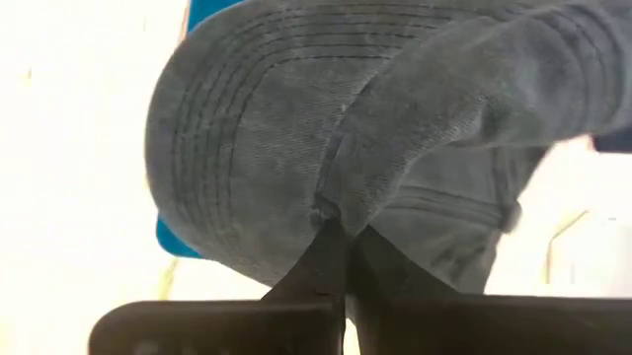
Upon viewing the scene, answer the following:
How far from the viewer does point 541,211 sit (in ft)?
1.213

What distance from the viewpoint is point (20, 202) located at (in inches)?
9.97

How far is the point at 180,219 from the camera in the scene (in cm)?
13.1

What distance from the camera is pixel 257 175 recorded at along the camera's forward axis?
11.7 centimetres

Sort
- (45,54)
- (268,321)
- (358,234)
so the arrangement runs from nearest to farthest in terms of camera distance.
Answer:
(268,321), (358,234), (45,54)

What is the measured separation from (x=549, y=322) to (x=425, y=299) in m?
0.023

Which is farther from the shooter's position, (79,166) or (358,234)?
(79,166)

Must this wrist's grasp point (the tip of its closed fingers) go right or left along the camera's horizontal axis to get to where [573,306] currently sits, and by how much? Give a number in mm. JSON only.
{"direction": "right", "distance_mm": 19}

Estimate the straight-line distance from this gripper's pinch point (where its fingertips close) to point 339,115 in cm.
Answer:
4.0

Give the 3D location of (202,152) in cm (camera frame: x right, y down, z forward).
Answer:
(-4.2, -1.0, 12.1)

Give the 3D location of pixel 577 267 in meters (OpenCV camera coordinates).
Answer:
(0.287, 0.096, 0.348)

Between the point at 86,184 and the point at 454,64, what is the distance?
0.936ft

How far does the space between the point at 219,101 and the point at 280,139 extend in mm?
28

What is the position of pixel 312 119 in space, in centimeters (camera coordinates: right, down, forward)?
(-0.1, -2.1, 11.2)

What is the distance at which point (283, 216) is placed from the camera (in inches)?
4.58

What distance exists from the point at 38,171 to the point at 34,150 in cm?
1.6

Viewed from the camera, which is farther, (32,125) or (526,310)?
(32,125)

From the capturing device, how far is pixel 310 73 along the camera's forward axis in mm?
113

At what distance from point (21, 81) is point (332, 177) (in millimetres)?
274

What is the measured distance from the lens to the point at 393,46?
0.108 meters

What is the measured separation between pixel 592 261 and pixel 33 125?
539mm

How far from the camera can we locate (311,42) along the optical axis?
0.114 metres

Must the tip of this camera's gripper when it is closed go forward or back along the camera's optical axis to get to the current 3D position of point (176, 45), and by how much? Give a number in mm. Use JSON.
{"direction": "forward", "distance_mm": 150}

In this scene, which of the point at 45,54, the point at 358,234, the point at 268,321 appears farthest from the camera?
the point at 45,54

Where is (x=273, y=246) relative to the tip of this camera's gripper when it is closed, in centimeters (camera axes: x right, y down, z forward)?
(-2.6, 0.6, 1.2)

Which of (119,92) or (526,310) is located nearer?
(526,310)

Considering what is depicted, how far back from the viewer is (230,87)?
11.8 centimetres
